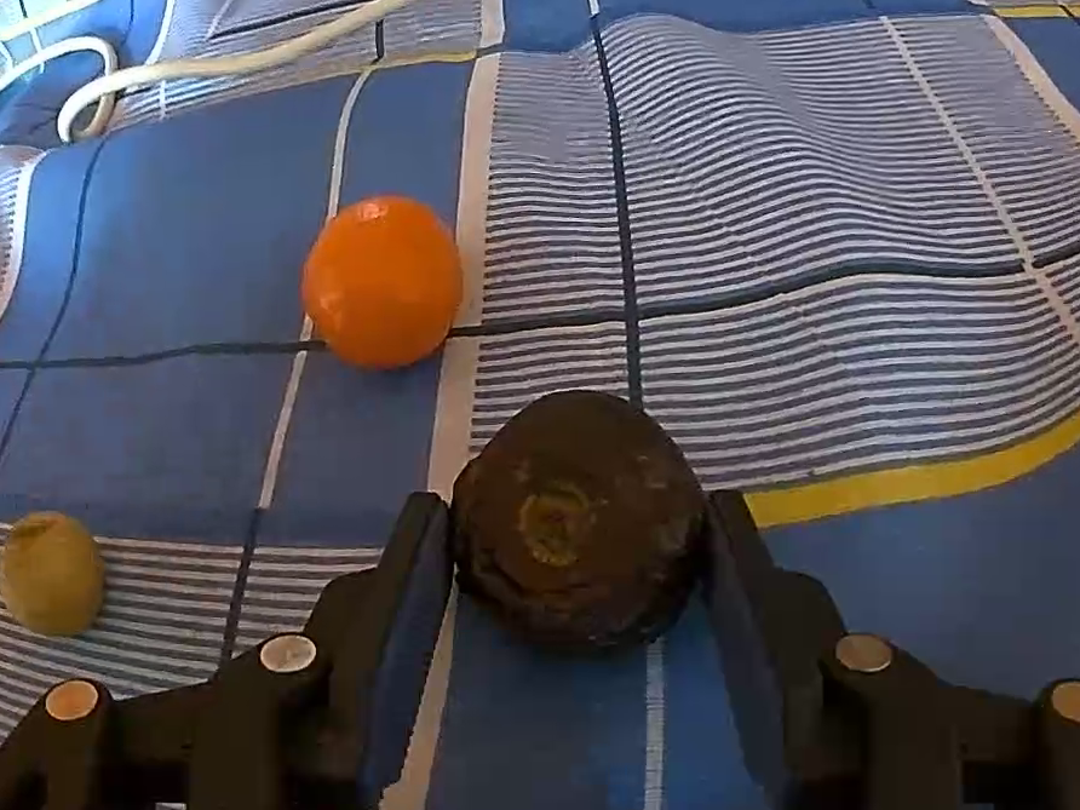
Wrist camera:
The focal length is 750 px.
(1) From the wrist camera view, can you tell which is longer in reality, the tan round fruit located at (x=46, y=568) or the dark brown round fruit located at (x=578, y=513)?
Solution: The dark brown round fruit.
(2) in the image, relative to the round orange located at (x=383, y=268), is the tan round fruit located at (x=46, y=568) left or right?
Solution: Left.
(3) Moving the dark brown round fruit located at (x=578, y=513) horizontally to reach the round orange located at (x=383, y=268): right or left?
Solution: Left.
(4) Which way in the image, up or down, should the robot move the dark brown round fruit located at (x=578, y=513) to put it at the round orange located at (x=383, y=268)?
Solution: Up.
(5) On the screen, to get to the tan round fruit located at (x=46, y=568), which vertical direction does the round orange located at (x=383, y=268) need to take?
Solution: Down.
